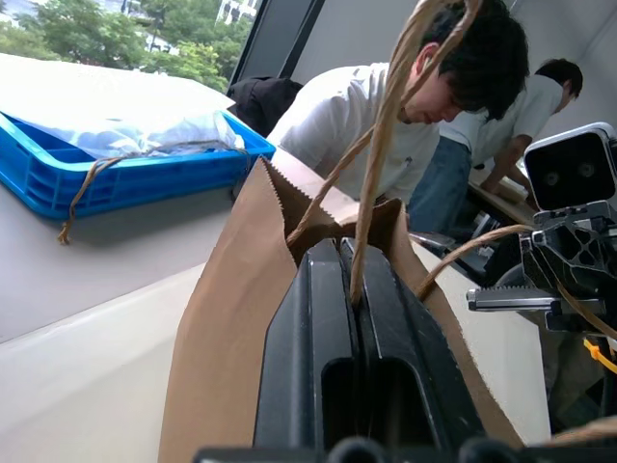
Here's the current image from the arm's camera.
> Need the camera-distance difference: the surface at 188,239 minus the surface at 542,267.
21.3 centimeters
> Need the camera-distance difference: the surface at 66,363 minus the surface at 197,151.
-23.4 centimeters
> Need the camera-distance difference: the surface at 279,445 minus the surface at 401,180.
-91.9 centimeters
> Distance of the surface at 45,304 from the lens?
25.1 centimeters
